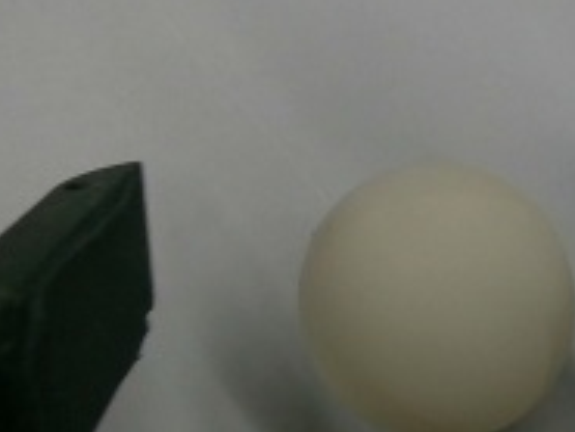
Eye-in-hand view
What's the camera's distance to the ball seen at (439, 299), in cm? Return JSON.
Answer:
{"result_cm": 8.4}
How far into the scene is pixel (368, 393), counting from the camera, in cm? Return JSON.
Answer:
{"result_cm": 8.9}
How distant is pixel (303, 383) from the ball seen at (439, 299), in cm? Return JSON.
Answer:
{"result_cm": 3.8}
